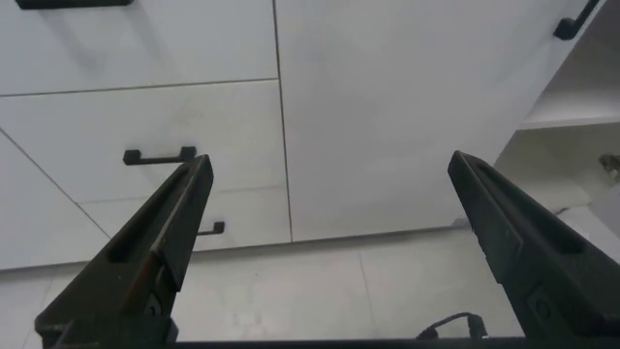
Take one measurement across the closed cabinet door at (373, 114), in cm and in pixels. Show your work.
Actual size ~ 39.8 cm
Endpoints: (286, 120), (534, 104)
Size in pixels = sqrt((534 - 286)**2 + (120 - 104)**2) = 249 px
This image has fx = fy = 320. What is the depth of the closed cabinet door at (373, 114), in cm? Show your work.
Depth = focal length * actual size / size in pixels = 320 * 39.8 / 249 = 51.1 cm
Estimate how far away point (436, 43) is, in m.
0.401
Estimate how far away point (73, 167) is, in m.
0.495
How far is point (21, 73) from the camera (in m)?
0.371
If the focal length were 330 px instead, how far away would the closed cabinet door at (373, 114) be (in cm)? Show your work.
Depth = focal length * actual size / size in pixels = 330 * 39.8 / 249 = 52.7 cm
